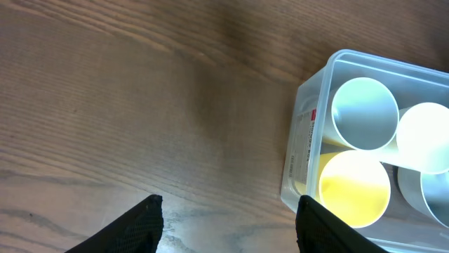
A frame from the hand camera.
left-right and up-down from the tool axis to the container located at (404,232) - Right by 255 millimeters, down by 203 millimeters.
depth at the container located at (404,232) - 321 millimeters.
the yellow cup located at (354,187) sideways correction - Right by 139 millimeters.
end effector advance needed to reach the yellow cup located at (354,187) - 119 millimeters.
